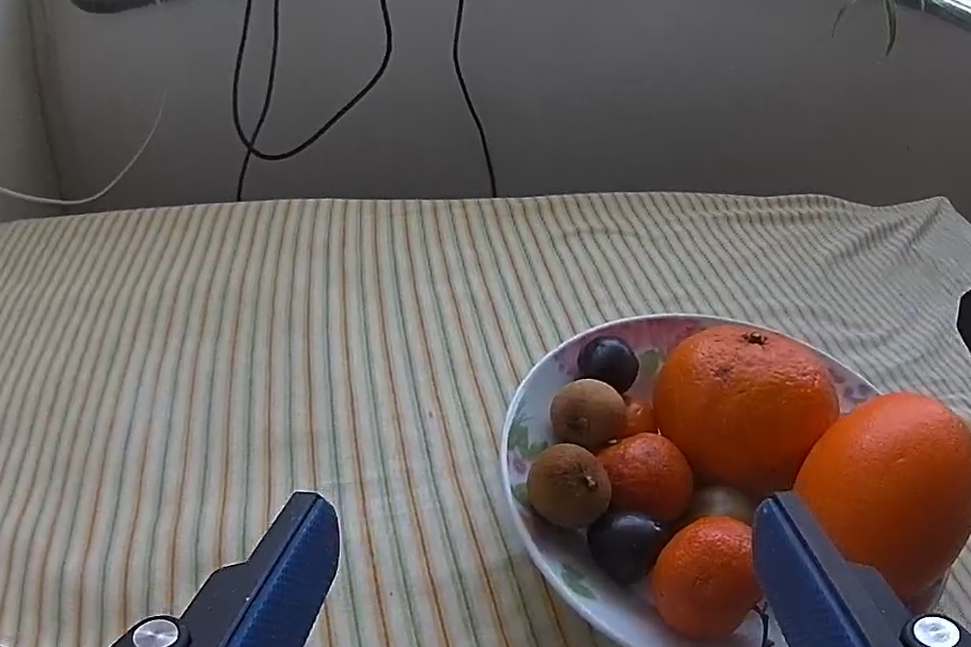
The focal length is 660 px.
[request] open gripper how much for the brown fruit at [567, 486] (cm)? Answer in a sentence.
[reply] The breadth of the brown fruit at [567, 486] is about 2.6 cm.
[request] Any idea how far the dark fruit at [626, 543] is from the white bowl at [621, 612] (cm)? Answer in a sentence.
[reply] A straight line from the dark fruit at [626, 543] to the white bowl at [621, 612] would be 2.1 cm long.
